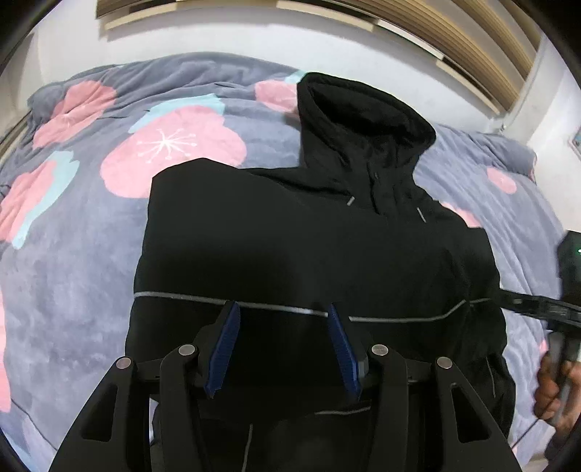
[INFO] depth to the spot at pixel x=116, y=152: 27.1 centimeters
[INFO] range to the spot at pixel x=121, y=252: 21.0 centimeters
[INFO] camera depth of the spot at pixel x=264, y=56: 42.2 centimeters
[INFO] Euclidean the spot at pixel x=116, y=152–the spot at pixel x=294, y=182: 30.4 centimeters
